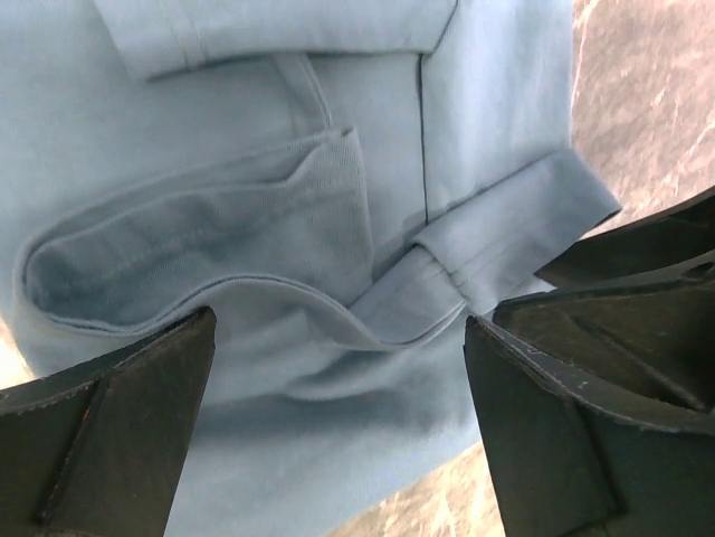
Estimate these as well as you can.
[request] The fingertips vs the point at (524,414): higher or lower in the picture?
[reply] Higher
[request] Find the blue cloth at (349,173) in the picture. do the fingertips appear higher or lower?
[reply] Lower
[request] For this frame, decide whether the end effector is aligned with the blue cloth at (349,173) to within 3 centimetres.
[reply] Yes
